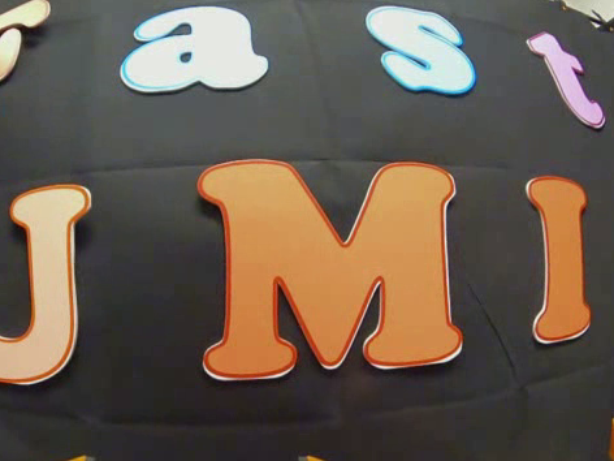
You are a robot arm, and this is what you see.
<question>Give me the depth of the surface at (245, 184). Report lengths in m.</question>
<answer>0.581</answer>
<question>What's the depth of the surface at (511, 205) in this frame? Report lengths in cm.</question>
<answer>66.4</answer>
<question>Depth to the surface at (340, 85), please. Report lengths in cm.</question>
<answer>67.5</answer>
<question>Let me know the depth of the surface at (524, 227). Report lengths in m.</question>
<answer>0.662</answer>
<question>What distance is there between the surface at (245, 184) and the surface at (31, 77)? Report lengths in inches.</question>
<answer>17.9</answer>
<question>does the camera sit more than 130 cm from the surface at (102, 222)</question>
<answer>No.</answer>
